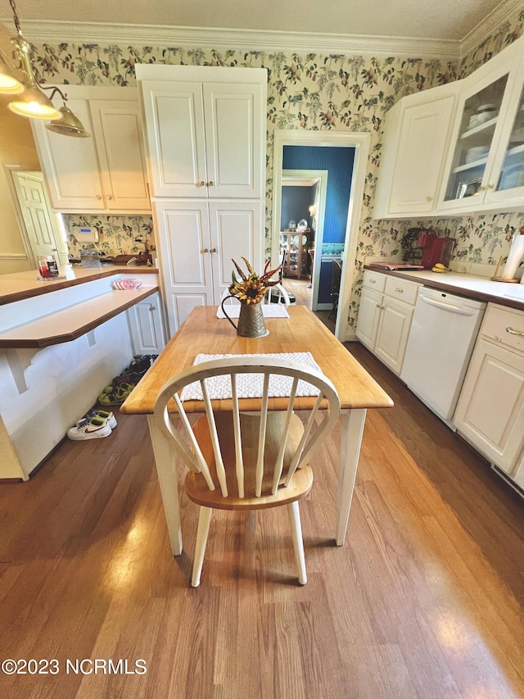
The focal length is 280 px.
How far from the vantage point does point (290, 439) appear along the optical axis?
1.02 meters

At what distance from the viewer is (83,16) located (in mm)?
2178

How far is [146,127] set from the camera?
86.0 inches

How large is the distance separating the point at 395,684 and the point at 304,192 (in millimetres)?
8328

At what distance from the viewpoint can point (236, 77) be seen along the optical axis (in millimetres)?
2123

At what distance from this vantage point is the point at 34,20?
7.28ft

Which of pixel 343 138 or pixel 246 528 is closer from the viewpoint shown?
pixel 246 528

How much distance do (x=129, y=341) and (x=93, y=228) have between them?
1241 millimetres

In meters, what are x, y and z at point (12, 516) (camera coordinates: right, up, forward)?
(-1.15, -0.77, 1.28)

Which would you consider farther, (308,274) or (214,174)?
(308,274)

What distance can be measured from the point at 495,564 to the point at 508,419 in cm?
64

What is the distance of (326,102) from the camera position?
2.60 m

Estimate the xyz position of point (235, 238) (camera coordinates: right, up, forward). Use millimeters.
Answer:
(-238, 989, 2488)

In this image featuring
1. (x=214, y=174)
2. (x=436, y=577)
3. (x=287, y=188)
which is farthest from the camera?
(x=287, y=188)

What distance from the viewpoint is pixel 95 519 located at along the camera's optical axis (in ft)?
4.20

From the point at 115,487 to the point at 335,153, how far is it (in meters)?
5.19

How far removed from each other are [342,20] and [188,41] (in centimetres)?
127

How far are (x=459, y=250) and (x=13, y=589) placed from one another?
3646 millimetres

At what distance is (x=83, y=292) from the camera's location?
2.09m

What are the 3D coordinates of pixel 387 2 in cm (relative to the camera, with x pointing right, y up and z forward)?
(91, 251, 201)

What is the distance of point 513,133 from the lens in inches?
68.3

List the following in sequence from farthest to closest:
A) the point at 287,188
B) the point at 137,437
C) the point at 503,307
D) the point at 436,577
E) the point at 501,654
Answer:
the point at 287,188
the point at 137,437
the point at 503,307
the point at 436,577
the point at 501,654

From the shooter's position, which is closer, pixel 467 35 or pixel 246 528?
pixel 246 528
